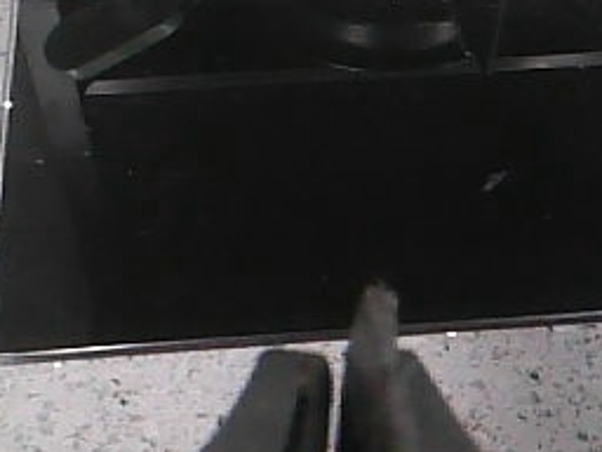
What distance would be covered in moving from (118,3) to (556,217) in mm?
161

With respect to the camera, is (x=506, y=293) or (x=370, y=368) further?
(x=506, y=293)

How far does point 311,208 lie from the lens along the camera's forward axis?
0.341 meters

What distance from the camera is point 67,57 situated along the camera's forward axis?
0.372m

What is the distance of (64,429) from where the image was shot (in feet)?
1.005

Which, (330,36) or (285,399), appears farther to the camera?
(330,36)

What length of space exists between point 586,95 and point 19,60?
0.182 meters

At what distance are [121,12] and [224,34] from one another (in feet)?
0.118

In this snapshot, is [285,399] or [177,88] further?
[177,88]

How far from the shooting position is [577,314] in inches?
12.69

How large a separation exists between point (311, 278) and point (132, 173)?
0.065 metres

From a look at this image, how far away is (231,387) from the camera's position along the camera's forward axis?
31.2cm

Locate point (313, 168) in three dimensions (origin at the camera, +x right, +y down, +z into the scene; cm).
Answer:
(0.4, -1.7, 34.8)

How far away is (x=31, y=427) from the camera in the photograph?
30.7cm

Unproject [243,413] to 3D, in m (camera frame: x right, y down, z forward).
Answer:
(-0.005, 0.018, 0.111)

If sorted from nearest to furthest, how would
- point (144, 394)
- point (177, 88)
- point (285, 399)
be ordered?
1. point (285, 399)
2. point (144, 394)
3. point (177, 88)

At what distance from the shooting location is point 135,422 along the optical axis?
307mm

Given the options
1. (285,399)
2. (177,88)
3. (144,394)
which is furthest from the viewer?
(177,88)

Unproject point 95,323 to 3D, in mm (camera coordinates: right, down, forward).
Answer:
(-56, 27, 322)

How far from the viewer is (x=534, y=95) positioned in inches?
14.28

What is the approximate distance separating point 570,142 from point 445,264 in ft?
0.198

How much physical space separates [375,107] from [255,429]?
0.859ft

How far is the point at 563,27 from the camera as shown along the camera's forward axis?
37.8 cm
